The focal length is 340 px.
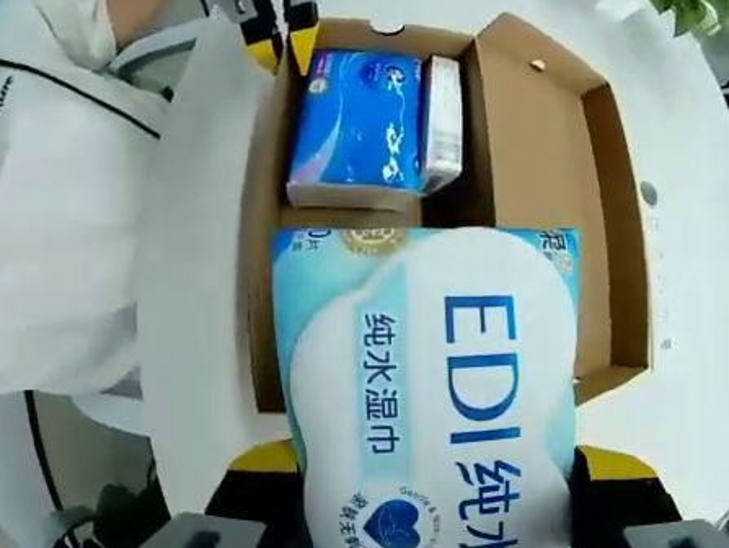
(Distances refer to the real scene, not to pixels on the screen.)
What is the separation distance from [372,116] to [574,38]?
16.87 inches

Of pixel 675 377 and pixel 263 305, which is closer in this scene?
pixel 263 305

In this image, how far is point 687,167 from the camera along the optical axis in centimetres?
37.5

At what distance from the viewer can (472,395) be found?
72 millimetres

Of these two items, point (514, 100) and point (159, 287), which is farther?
point (159, 287)

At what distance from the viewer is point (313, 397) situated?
0.246ft

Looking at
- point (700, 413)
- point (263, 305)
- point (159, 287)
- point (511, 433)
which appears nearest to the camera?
point (511, 433)

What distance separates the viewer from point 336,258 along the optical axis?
3.27 inches

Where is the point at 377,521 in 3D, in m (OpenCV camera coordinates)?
(0.000, 0.058, 0.066)

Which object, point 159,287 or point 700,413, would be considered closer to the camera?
point 159,287

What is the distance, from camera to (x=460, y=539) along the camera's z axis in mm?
63

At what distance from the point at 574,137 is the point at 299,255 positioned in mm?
308

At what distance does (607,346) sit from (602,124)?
0.741 ft

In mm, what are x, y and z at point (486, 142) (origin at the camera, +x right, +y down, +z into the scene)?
(83, -95, 221)

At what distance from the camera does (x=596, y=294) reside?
252 mm

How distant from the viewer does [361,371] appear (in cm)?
7.5

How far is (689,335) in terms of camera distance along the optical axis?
0.33 m

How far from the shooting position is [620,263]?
0.821ft

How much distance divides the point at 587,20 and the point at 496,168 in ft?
1.72

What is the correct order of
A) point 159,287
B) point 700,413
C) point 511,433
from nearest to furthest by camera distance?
point 511,433 → point 159,287 → point 700,413

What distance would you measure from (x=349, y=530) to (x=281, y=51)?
0.30 meters

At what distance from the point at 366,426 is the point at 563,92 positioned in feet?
1.18

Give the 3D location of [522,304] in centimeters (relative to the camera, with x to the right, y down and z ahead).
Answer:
(3.8, 0.7, 7.6)
